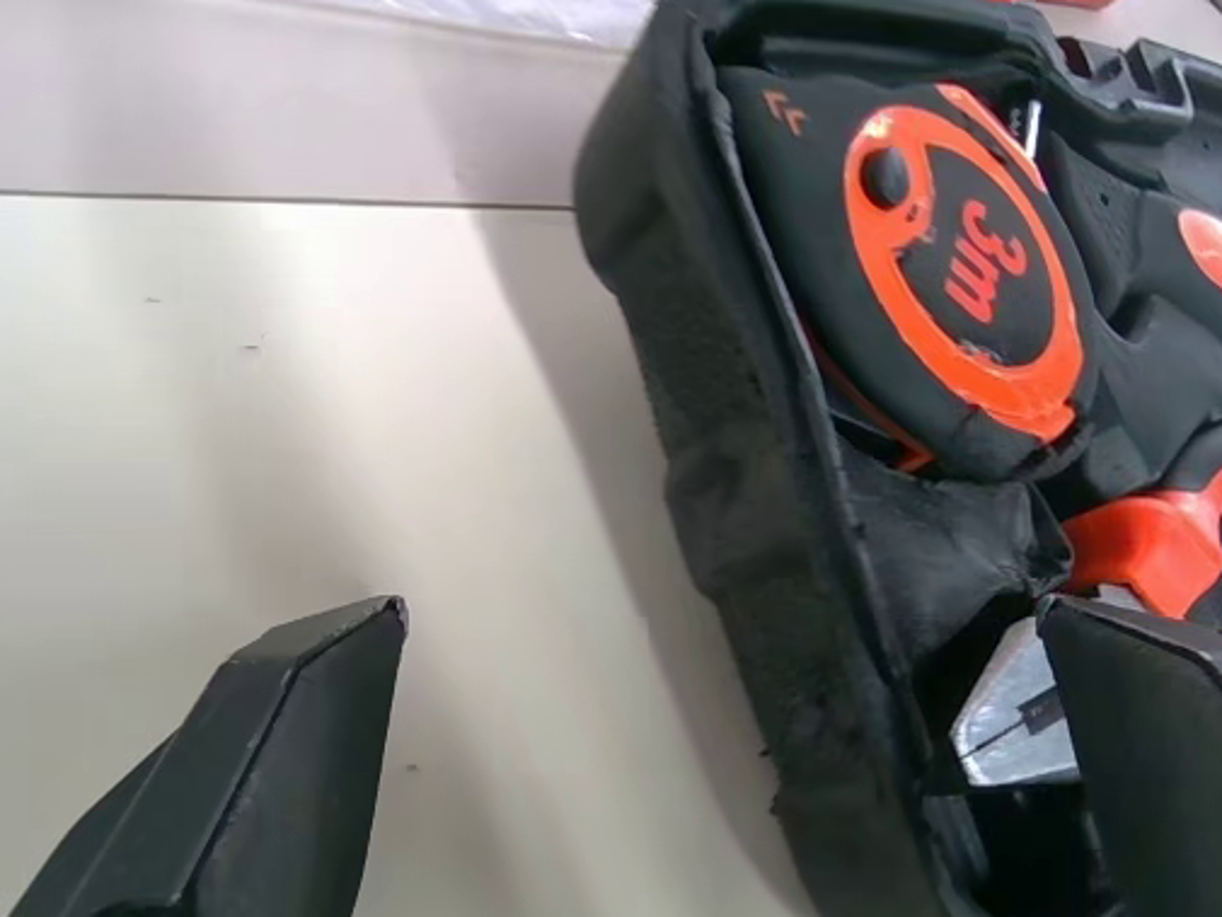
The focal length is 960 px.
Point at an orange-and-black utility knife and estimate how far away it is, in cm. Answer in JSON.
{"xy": [925, 252], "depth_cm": 12.2}
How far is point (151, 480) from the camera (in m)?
0.110
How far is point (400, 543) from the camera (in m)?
0.121
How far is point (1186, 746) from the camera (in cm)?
7.7
